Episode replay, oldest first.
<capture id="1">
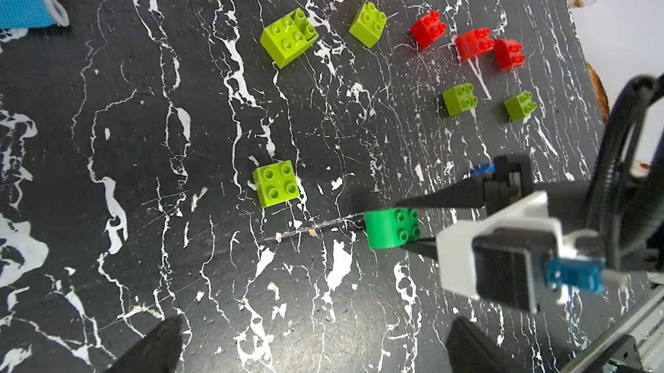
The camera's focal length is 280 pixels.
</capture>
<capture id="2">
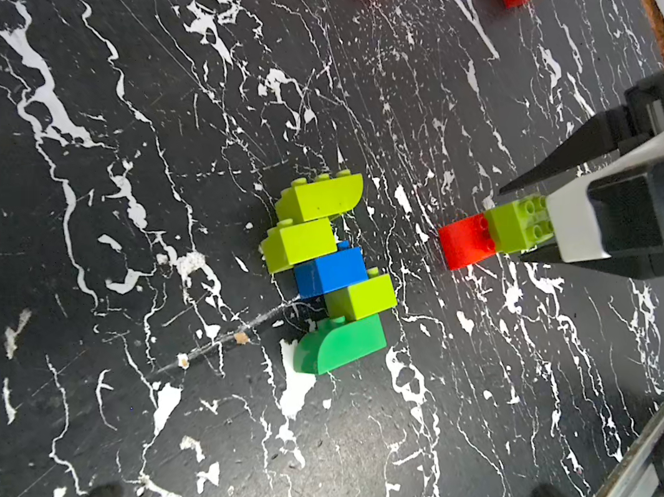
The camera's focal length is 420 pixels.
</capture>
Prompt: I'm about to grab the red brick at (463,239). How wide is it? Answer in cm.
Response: around 3.5 cm

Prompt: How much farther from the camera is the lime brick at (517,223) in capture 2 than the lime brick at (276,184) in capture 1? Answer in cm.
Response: 4.3 cm

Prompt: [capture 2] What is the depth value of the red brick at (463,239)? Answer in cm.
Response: around 30.3 cm

